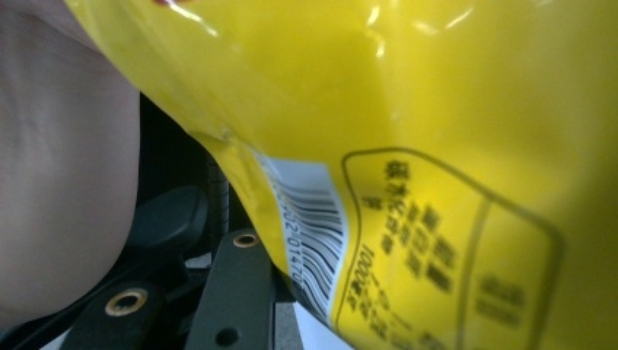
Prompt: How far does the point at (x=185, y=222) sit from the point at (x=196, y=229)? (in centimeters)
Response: ~1.1 cm

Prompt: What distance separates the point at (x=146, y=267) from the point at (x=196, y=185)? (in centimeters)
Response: ~8.9 cm

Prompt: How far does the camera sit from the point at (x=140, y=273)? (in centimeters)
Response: About 25.8 cm.

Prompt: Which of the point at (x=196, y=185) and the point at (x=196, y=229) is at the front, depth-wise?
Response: I'd say the point at (x=196, y=229).

